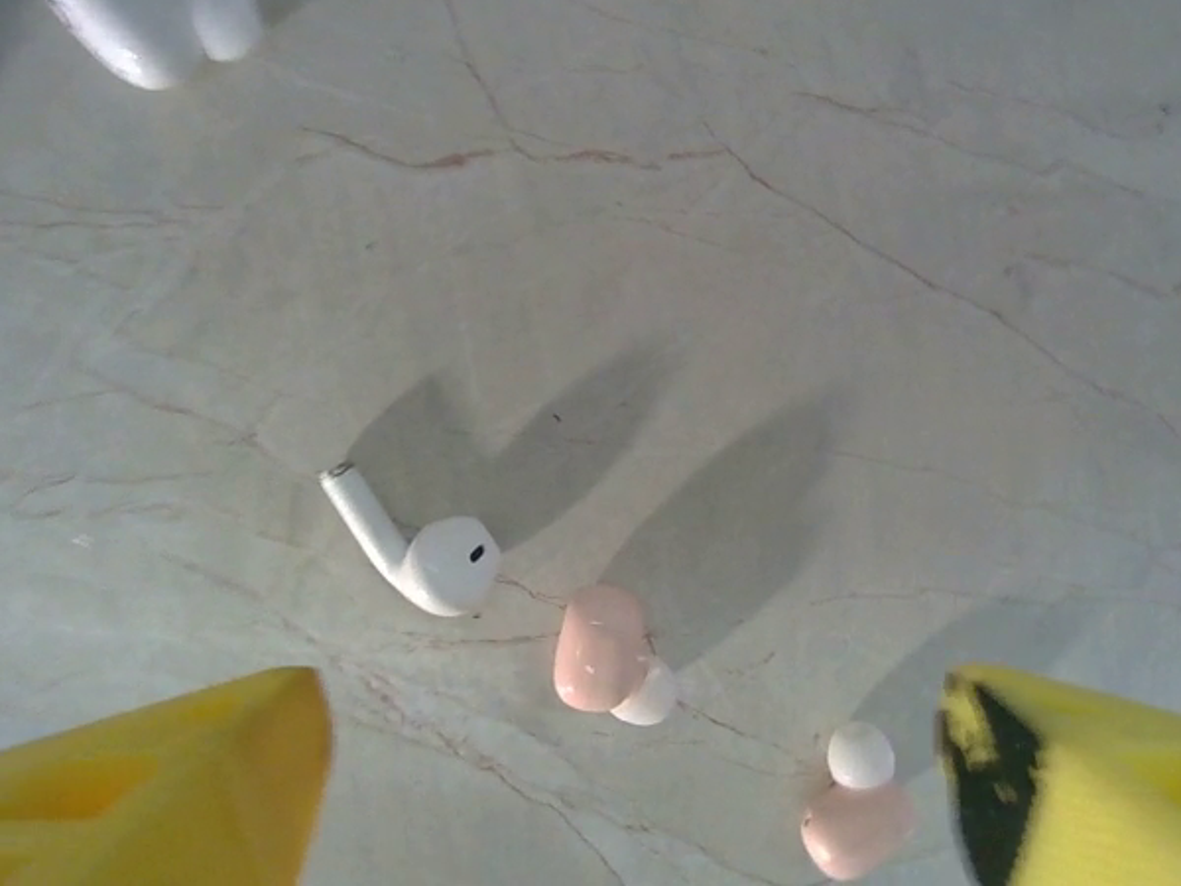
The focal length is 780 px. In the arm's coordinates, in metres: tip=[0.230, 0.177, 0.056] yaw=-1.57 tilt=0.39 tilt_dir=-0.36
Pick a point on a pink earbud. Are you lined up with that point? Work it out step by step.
Pink earbud: pixel (601, 646)
Spot straight below the gripper: (595, 591)
Offset right in the picture: about 0.000 m
Offset up in the picture: about -0.008 m
Picture right, in the arm's axes = (cos(yaw), sin(yaw)) = (cos(-1.57), sin(-1.57)) = (0.001, -1.000)
Picture up, in the arm's axes = (-sin(yaw), cos(yaw)) = (1.000, 0.001)
Move = offset right * picture right + offset up * picture up = 0.000 * (0.001, -1.000) + (-0.008) * (1.000, 0.001) = (-0.008, 0.000) m
New position = tip + move = (0.230, 0.177) + (-0.008, 0.000) = (0.222, 0.177) m
Length of the move = sqrt((-0.008)^2 + 0.000^2) = 0.008 m
Lined up (within 0.02 m)? 0.008 < 0.02, so yes
